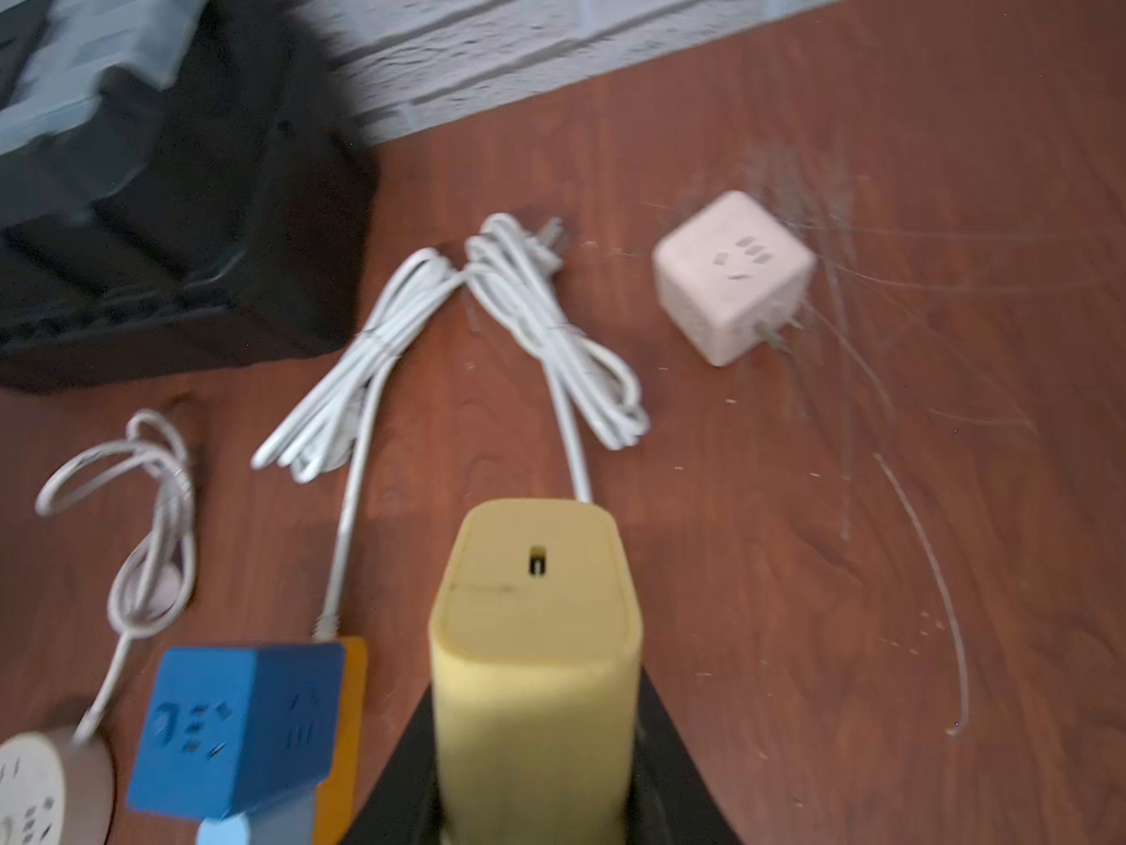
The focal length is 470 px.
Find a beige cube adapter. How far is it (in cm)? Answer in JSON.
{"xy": [731, 275], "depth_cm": 24.2}
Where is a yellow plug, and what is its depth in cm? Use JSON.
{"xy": [538, 622], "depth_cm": 6.0}
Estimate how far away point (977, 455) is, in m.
0.234
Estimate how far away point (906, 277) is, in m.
0.272
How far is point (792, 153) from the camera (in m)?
0.320
